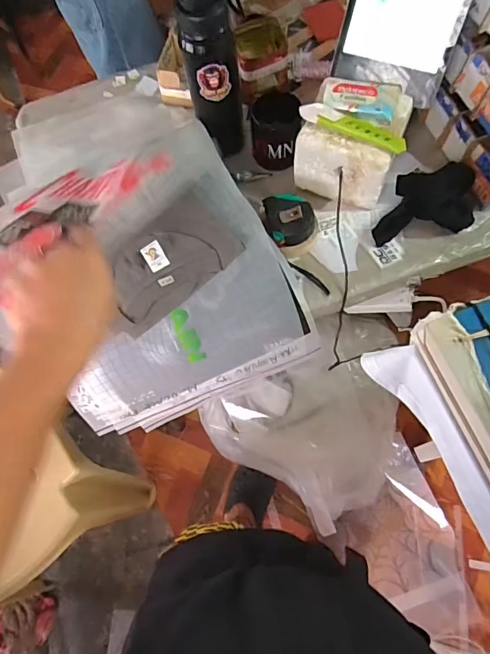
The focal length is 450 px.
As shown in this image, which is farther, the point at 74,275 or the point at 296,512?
the point at 296,512

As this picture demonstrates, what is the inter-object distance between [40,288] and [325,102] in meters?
0.514

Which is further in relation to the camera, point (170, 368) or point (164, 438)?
point (164, 438)

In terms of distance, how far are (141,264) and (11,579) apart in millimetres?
662

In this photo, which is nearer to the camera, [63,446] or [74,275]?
[74,275]

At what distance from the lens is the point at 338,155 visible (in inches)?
25.66

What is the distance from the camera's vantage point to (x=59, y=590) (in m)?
1.205

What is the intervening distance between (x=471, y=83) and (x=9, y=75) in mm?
2081

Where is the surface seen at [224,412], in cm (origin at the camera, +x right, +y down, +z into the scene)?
(-4.5, 19.1, 100.3)

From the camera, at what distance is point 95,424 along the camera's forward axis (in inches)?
27.09

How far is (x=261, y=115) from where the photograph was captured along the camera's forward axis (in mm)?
679

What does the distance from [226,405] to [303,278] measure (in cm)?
41.9

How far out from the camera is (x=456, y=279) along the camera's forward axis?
1.456 meters

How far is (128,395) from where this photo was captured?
665 mm

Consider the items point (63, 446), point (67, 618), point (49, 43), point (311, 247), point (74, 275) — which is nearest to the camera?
point (74, 275)

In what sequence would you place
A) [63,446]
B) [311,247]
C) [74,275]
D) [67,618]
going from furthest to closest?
[67,618]
[63,446]
[311,247]
[74,275]

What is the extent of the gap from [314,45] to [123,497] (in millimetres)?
1077

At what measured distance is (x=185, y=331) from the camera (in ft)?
2.092

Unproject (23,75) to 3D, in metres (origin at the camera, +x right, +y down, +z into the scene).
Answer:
(-1.034, -1.173, 2.100)

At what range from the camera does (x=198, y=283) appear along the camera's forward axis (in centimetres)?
60.8

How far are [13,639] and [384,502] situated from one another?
1.044m

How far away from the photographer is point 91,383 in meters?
0.634

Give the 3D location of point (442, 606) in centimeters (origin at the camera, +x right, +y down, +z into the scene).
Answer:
(49.9, 70.7, 113.7)
